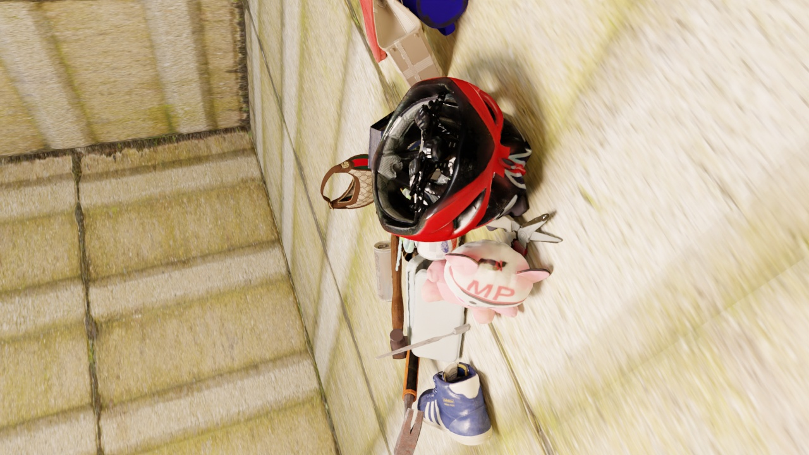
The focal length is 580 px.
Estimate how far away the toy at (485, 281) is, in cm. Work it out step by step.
Opposite edges: (432, 262), (524, 300)
Physical size ~ 14.1 cm
Apparent size = sqrt((524 - 432)**2 + (300 - 262)**2) = 100 px
Distance = focal length * physical size / apparent size = 580 * 14.1 / 100 = 81.8 cm
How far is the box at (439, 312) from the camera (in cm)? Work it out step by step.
Opposite edges: (430, 262), (433, 359)
Physical size ~ 17.7 cm
Apparent size = sqrt((433 - 430)**2 + (359 - 262)**2) = 97 px
Distance = focal length * physical size / apparent size = 580 * 17.7 / 97 = 105.8 cm
